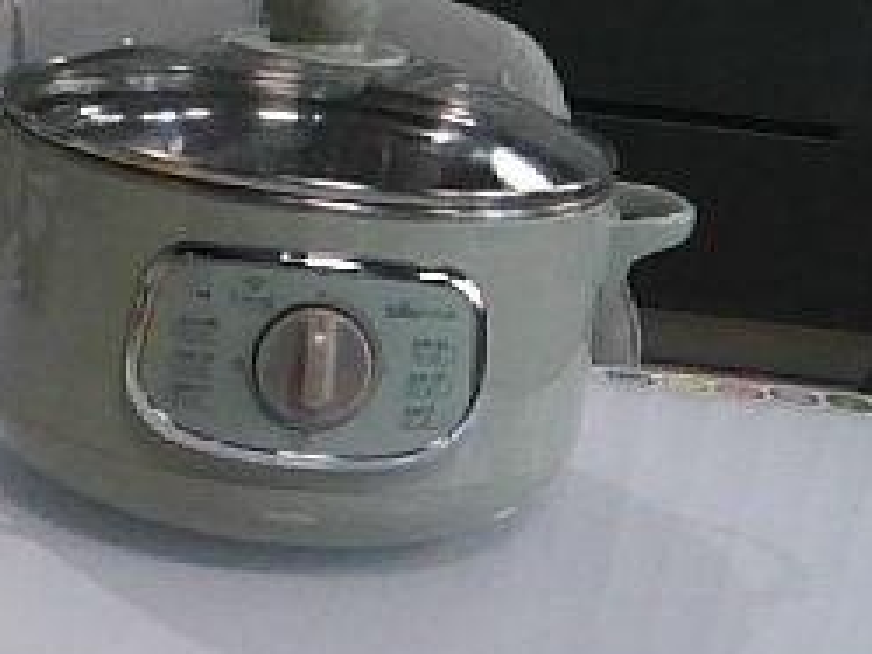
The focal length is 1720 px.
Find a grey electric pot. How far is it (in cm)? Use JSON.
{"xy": [288, 295], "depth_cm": 56.4}
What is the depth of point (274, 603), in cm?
60.2
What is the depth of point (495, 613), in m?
0.614
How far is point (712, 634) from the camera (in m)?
0.620
